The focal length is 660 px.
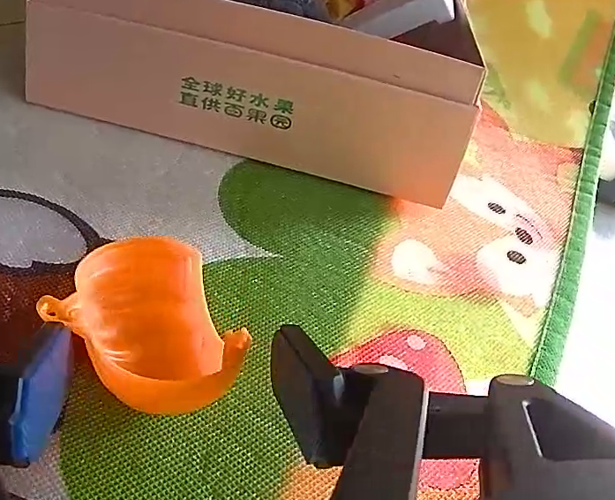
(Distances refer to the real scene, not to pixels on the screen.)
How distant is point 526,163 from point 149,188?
21.4 cm

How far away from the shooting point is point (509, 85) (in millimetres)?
423

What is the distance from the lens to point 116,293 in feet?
0.485

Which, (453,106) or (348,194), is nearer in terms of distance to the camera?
(453,106)

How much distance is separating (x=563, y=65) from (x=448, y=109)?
0.230 meters

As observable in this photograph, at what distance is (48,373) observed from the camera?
4.42 inches

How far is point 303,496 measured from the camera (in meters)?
0.170

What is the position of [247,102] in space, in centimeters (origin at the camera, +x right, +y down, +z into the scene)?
(-2.4, -6.1, 26.9)

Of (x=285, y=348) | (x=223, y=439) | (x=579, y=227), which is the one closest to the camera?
(x=285, y=348)

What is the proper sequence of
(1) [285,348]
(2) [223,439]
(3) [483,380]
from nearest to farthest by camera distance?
(1) [285,348] < (2) [223,439] < (3) [483,380]

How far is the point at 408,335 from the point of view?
0.230 m

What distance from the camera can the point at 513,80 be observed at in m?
0.427

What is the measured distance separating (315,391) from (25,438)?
0.048m

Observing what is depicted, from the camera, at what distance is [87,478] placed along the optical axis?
0.512 ft

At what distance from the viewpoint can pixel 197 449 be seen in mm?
172

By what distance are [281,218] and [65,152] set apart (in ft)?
0.312

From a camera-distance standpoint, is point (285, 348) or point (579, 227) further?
point (579, 227)

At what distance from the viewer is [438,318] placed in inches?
9.46

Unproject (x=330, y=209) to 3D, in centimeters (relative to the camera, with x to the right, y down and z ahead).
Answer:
(1.0, -1.7, 27.4)

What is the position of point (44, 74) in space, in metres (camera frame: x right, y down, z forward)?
(-0.117, -0.079, 0.272)

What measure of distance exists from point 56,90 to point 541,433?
25.8 centimetres
